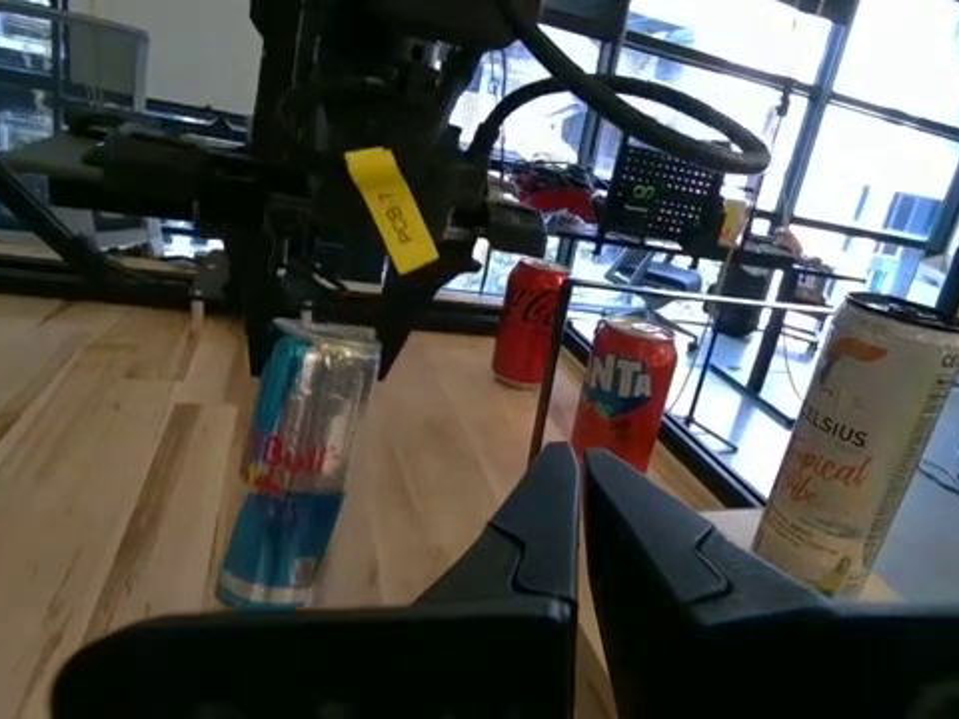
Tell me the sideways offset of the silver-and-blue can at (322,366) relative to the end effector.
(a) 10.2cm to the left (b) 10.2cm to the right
(a)
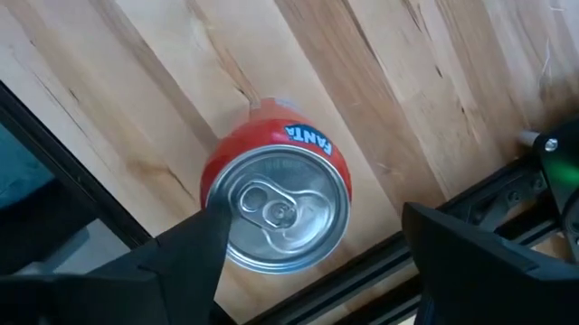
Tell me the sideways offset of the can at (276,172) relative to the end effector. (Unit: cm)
1.7cm to the left.
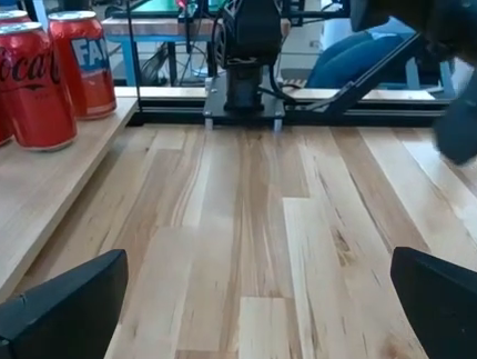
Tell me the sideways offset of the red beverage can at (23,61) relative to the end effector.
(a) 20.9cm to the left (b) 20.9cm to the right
(a)
